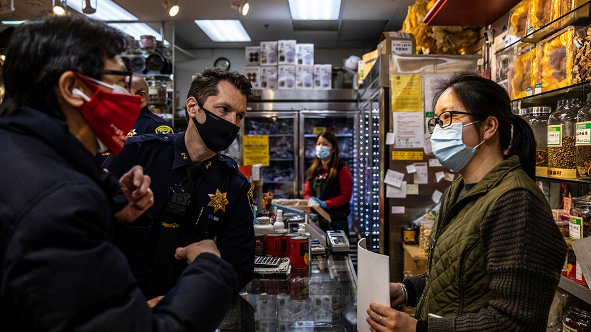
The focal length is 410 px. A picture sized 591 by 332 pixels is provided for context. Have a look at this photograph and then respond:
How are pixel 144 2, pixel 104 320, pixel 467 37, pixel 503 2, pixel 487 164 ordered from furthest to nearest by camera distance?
pixel 144 2
pixel 467 37
pixel 503 2
pixel 487 164
pixel 104 320

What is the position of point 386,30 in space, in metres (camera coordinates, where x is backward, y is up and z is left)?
(-7.21, 2.35, -1.58)

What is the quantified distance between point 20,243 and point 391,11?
6.16 metres

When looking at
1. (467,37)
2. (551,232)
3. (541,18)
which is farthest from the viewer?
(467,37)

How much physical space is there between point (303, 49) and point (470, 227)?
5.44m

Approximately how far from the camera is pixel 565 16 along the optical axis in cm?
203

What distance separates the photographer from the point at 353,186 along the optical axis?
6.52 m

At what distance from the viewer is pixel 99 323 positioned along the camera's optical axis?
0.75 m

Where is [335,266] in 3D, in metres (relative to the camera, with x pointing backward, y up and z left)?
(-2.69, -0.65, -0.26)

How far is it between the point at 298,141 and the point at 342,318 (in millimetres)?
4741

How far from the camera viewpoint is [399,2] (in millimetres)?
5637

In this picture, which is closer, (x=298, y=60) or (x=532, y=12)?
(x=532, y=12)

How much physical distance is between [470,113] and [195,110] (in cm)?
121

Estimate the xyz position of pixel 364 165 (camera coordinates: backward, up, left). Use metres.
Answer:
(-5.58, 0.01, -0.92)

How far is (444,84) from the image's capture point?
181cm

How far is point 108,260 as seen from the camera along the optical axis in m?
0.78

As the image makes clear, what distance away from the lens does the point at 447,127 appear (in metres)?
1.70

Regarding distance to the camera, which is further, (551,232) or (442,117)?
(442,117)

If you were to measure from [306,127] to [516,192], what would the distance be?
5.70m

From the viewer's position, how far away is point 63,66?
87 cm

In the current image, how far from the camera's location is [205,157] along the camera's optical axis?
195 centimetres

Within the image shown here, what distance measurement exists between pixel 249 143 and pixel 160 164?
484 cm
